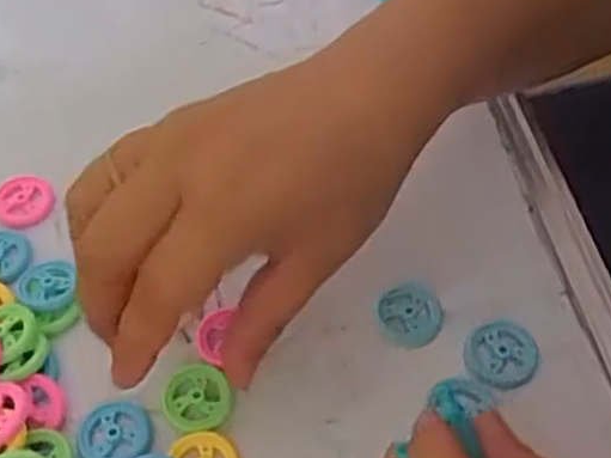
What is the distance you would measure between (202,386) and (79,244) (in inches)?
3.38

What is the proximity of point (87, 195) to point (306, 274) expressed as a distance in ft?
0.274

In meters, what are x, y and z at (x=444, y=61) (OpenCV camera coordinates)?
(0.053, -0.064, 0.297)

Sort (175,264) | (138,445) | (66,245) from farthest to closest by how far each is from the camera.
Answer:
(66,245)
(138,445)
(175,264)

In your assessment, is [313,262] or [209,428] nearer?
[313,262]

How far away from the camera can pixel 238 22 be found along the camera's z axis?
46.1 cm

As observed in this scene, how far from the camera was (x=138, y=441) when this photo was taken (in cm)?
30.7

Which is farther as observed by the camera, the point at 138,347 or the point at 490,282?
the point at 490,282

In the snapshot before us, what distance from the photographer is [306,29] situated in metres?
0.455

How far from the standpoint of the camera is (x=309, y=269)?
0.275 meters

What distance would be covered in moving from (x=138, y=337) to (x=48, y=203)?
145 mm

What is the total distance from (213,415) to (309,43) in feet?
0.772

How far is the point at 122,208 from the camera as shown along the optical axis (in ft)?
0.871

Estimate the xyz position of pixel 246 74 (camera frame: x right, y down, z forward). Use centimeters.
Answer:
(-3.4, -8.8, 44.5)

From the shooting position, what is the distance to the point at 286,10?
0.466 metres

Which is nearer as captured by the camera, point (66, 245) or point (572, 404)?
point (572, 404)

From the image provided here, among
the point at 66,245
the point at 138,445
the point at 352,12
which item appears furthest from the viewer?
the point at 352,12

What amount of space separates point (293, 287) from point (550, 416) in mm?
129

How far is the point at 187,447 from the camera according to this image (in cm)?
30.5

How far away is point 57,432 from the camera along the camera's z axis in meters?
0.307

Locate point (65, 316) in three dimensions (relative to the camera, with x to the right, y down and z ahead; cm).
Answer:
(-10.7, 3.9, 33.9)

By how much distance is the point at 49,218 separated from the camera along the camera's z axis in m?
0.379
